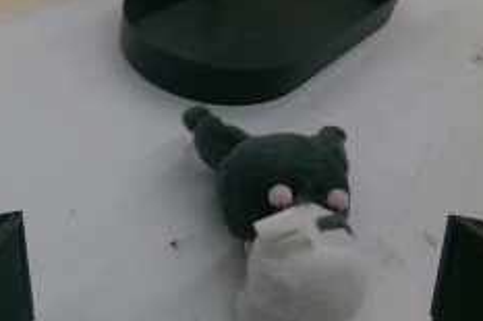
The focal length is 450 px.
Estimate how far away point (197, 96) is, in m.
0.301
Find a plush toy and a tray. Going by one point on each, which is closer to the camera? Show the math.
Plush toy: at (282, 170), depth ≈ 20.1 cm
Tray: at (237, 27), depth ≈ 37.8 cm
Comparison: 20.1 < 37.8
Closer to the camera: plush toy
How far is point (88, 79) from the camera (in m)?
0.309
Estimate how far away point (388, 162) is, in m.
0.293
